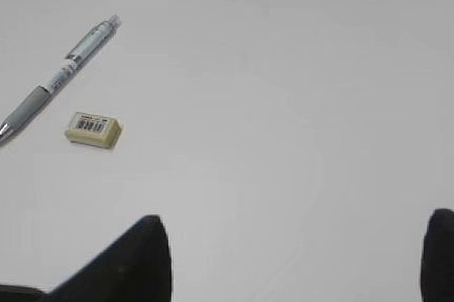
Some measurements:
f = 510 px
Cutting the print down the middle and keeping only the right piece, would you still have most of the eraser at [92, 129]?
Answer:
No
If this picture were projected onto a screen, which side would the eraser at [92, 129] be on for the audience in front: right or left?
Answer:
Left
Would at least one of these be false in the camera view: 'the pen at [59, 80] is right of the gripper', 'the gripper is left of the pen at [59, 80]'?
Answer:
Yes
